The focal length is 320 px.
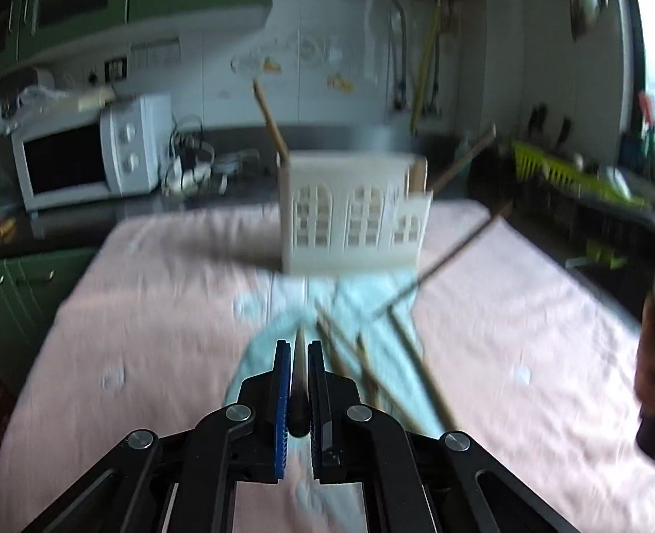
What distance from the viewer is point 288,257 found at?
1.271ft

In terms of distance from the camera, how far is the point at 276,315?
335 mm

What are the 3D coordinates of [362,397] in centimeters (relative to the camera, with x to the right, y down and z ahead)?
(3.1, 11.0, 25.3)

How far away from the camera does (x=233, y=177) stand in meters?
0.824

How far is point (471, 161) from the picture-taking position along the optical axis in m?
1.063

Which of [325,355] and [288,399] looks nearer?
[288,399]

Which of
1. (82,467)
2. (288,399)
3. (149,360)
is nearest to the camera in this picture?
(288,399)

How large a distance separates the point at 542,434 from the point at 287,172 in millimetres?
370

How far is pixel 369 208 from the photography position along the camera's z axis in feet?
1.206

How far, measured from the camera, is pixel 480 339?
319 mm

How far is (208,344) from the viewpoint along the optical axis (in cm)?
28.9

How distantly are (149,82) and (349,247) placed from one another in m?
0.963

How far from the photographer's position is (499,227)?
60.8 cm

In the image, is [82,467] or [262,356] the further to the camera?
[262,356]

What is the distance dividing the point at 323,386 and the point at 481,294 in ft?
1.195

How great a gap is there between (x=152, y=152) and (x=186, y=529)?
0.836 m

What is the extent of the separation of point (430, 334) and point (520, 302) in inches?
6.67

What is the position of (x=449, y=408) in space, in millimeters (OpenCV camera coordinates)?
(108, 121, 242)

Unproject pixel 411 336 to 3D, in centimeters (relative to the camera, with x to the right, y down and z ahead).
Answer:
(8.9, 7.3, 32.1)

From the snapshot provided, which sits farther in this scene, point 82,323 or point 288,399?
point 82,323

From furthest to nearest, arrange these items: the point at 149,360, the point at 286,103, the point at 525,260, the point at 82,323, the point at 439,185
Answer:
the point at 286,103, the point at 525,260, the point at 439,185, the point at 82,323, the point at 149,360

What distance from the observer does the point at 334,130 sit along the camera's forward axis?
1075 millimetres

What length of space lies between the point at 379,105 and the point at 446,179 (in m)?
0.867
